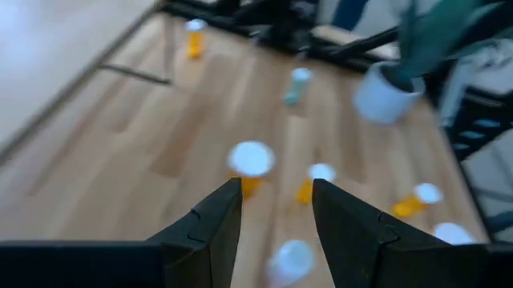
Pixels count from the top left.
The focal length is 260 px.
* **side offset the white cap located at (252, 156):** Left by 0.7 inches.
* **camera depth of the white cap located at (252, 156):** 11.4 inches.
